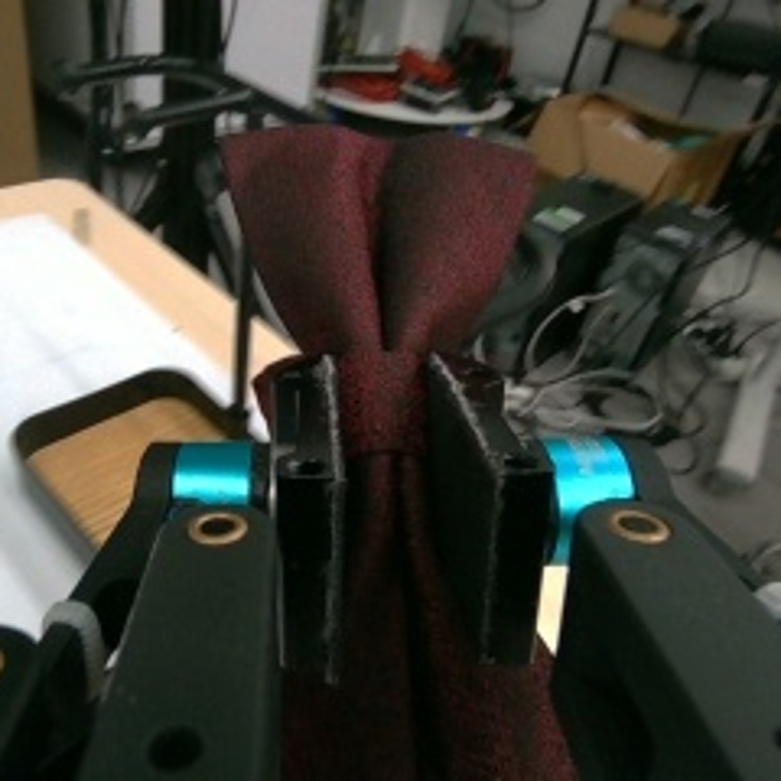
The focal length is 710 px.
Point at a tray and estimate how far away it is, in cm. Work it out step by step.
Location: (112, 457)
Edge pixels: (50, 493), (189, 381)
Apparent size = √((189 - 50)² + (493 - 381)²) = 179 px
Actual size ≈ 9.4 cm
Distance from the camera = focal length · actual size / apparent size = 710 · 9.4 / 179 = 37.3 cm
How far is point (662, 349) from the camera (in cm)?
172.9
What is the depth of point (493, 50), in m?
3.041
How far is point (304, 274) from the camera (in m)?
0.109
